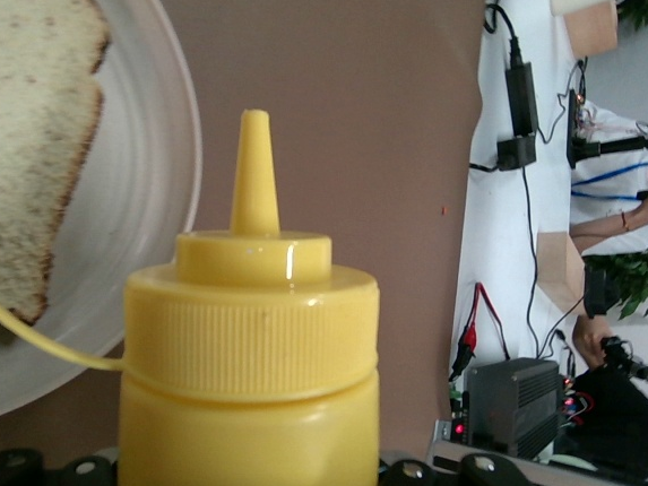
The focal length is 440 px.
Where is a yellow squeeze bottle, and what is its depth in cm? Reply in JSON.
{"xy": [249, 397], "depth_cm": 7.9}
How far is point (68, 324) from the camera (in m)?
0.166
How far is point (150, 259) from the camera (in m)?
0.187
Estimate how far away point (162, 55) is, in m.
0.189
